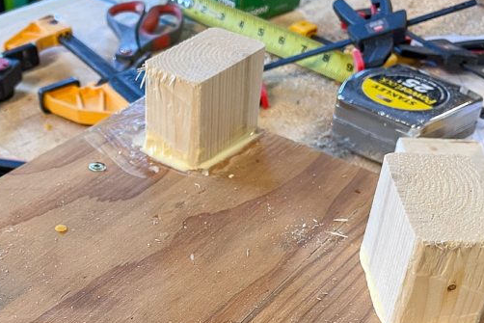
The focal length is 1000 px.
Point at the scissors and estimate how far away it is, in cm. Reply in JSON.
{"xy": [143, 30], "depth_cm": 74.8}
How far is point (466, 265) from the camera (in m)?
0.43
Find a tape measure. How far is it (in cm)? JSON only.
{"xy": [262, 33], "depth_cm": 75.6}
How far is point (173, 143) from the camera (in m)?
0.54
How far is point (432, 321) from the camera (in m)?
0.46
